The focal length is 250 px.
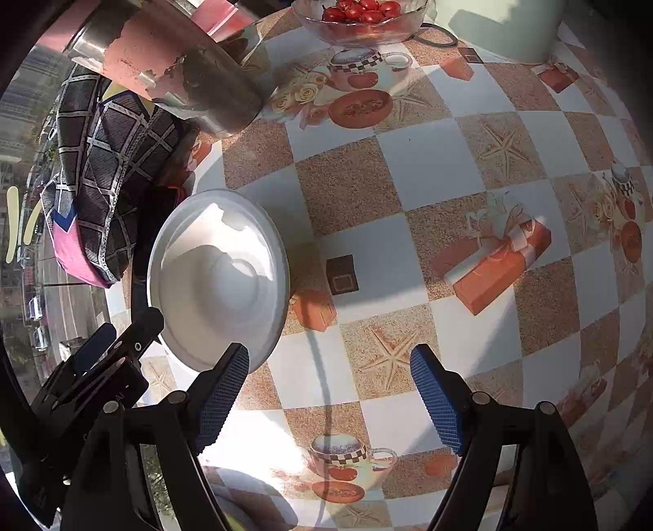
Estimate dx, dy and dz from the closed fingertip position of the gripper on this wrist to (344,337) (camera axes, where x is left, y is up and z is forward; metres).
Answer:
(-0.011, -0.011, 0.071)

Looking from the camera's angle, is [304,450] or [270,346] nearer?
[270,346]

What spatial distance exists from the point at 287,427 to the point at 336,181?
23.3cm

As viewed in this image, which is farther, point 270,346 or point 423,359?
point 270,346

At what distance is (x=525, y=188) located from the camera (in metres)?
0.155

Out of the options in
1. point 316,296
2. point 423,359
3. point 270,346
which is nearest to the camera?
point 423,359

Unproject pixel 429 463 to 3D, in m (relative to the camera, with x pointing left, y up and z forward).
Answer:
(-0.098, -0.179, 0.182)

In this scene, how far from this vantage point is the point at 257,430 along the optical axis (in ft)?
0.742

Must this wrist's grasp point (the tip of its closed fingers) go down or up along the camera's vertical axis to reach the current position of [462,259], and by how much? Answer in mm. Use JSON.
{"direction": "up", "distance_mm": 51}

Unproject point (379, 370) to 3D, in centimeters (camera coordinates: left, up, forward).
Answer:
(-4.2, -7.4, 19.4)

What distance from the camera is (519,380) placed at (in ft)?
0.529

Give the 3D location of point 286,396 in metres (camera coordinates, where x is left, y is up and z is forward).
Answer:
(0.039, -0.109, 0.215)

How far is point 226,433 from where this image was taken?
0.781ft

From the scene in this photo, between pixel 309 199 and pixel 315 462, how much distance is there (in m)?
0.257

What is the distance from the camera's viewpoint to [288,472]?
220 millimetres

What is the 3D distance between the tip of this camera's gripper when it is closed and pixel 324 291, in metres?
0.079

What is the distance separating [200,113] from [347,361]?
248 mm

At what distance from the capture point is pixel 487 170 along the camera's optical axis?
16.4 centimetres

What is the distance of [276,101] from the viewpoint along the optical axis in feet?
0.690

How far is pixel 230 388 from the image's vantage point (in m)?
0.088

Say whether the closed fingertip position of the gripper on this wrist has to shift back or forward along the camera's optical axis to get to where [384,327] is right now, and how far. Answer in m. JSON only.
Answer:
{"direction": "forward", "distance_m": 0.063}

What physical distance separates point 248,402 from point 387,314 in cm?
16.5

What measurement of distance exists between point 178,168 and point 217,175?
2.78 inches

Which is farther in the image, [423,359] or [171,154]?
[171,154]

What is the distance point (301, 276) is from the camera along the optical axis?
0.683 feet

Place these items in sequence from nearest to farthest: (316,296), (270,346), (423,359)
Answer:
(423,359)
(270,346)
(316,296)

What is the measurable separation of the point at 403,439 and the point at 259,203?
9.94 inches
